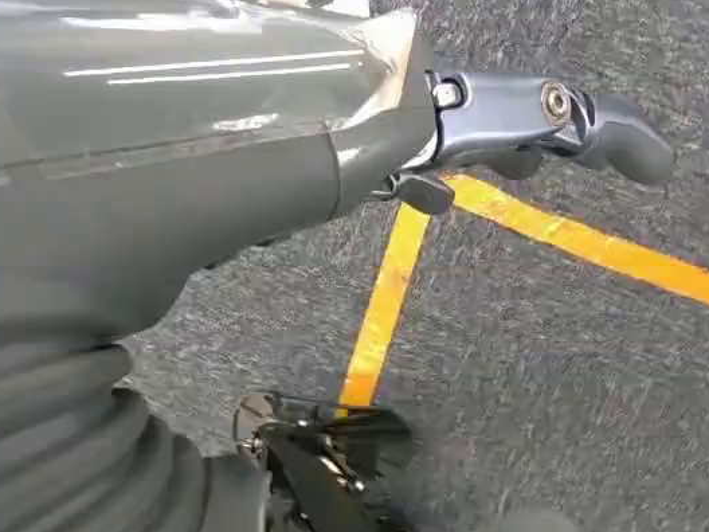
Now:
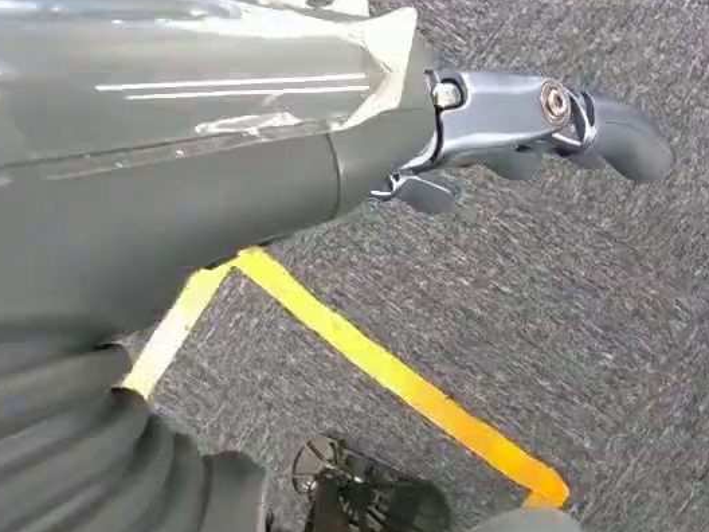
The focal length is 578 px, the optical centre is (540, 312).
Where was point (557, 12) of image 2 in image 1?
out of view
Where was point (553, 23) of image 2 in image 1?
out of view
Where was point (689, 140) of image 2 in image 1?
out of view
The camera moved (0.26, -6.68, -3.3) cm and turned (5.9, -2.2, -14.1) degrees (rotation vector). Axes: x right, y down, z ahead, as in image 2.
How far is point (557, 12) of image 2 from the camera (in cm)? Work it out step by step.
Match in image 1: out of view, so can't triangulate
Depth ≈ 66.9 cm
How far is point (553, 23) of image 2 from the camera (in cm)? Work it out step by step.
Match in image 1: out of view, so can't triangulate
Depth ≈ 66.8 cm
